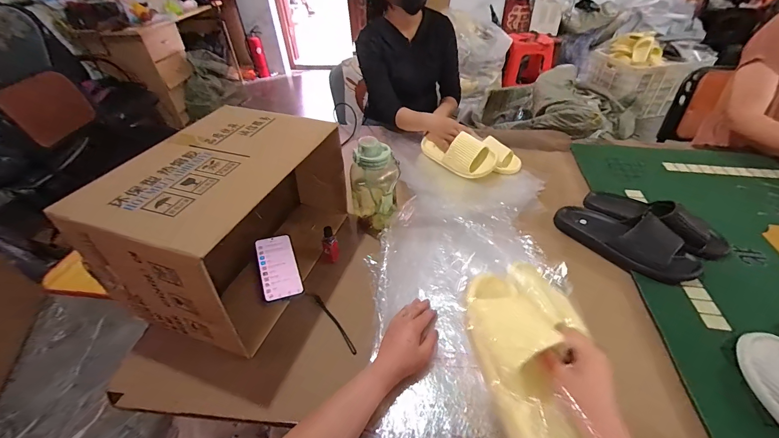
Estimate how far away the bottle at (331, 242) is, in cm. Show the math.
Edges: (327, 225), (333, 263)
True size parallel to the image plane ≈ 7.9 cm
Size in the image = √((333 − 327)² + (263 − 225)²) = 38 px
Focal length ≈ 330 px
Distance = focal length × true size ÷ size in the image = 330 × 7.9 ÷ 38 = 68.6 cm
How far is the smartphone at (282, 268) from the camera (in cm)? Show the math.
Edges: (272, 237), (284, 298)
True size parallel to the image plane ≈ 12.9 cm
Size in the image = √((284 − 272)² + (298 − 237)²) = 62 px
Distance = focal length × true size ÷ size in the image = 330 × 12.9 ÷ 62 = 68.7 cm
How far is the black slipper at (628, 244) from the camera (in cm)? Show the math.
Edges: (565, 206), (692, 279)
True size parallel to the image plane ≈ 31.0 cm
Size in the image = √((692 − 565)² + (279 − 206)²) = 146 px
Distance = focal length × true size ÷ size in the image = 330 × 31.0 ÷ 146 = 70.1 cm
